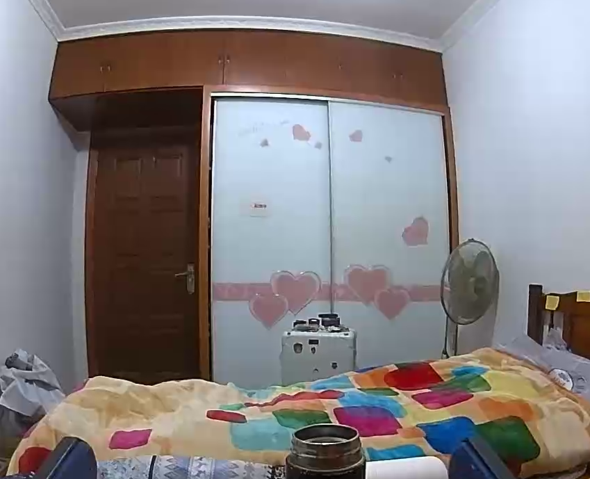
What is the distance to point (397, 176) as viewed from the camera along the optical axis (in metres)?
2.611

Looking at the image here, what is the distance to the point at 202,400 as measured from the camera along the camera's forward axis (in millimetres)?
1142

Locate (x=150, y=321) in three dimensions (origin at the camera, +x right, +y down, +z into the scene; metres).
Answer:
(-1.035, 0.566, 2.894)

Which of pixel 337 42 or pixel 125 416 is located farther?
pixel 337 42

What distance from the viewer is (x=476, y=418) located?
990 millimetres

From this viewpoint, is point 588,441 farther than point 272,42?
No

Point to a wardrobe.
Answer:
[329,233]

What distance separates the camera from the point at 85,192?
2921 mm

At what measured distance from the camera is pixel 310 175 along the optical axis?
2.547 m

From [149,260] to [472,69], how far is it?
2.527 metres

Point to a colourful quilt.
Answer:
(343, 413)

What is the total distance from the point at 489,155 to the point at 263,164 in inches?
51.94

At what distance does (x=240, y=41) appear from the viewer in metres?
2.533

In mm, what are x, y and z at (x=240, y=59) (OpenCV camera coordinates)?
(-326, -1149, 2520)

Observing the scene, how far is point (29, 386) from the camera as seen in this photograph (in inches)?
63.68

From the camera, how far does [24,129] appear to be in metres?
2.021

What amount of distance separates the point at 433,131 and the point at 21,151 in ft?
8.204

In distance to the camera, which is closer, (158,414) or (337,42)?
(158,414)

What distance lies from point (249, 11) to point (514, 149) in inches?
68.99
